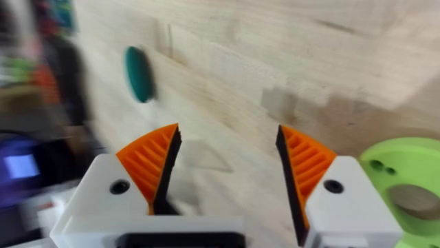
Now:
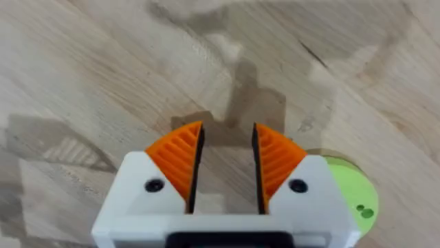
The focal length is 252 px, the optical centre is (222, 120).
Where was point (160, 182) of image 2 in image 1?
on the gripper
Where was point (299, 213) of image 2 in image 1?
moved
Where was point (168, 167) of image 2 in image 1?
on the gripper
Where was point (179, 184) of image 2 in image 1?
on the gripper
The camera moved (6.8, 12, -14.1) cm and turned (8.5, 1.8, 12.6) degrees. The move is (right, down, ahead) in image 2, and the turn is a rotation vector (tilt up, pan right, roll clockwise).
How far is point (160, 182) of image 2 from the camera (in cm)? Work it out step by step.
Same point in image 1: it moves with the camera, so can't triangulate
Depth by eye ≈ 11.5 cm
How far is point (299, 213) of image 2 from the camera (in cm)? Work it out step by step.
Same point in image 1: it moved, so can't triangulate
Depth by eye ≈ 10.4 cm
